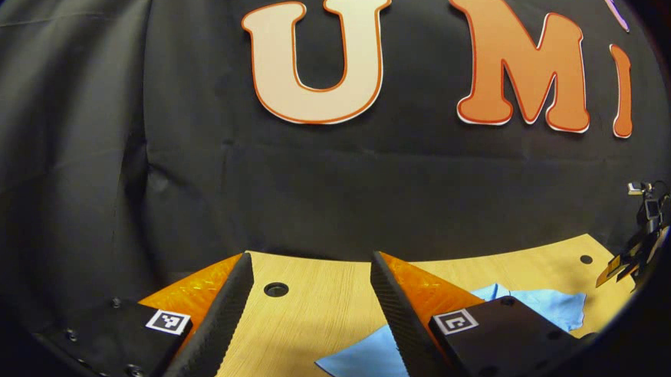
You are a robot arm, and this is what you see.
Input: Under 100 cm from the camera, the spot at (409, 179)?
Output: Yes
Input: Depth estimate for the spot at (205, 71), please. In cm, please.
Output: Maybe 47.8 cm.
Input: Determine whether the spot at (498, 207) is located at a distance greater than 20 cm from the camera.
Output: Yes
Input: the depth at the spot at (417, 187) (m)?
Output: It's 0.501 m away.
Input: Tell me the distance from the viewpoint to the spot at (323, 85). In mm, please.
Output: 451 mm, roughly.
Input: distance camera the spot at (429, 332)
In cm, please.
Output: Around 7.5 cm.
